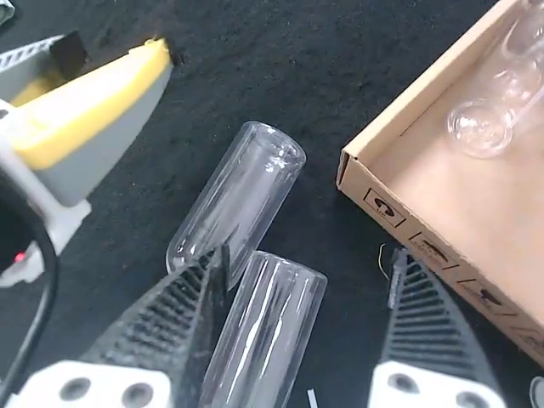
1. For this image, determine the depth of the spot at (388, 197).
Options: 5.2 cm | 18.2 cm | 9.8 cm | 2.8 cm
18.2 cm
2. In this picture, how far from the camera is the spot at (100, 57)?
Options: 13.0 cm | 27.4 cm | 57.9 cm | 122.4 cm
27.4 cm
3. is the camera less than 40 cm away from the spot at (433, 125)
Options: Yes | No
Yes
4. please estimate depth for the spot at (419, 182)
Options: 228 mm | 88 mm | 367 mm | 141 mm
228 mm
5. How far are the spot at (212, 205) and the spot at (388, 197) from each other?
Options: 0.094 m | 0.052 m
0.094 m
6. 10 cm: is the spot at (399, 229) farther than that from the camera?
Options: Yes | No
Yes
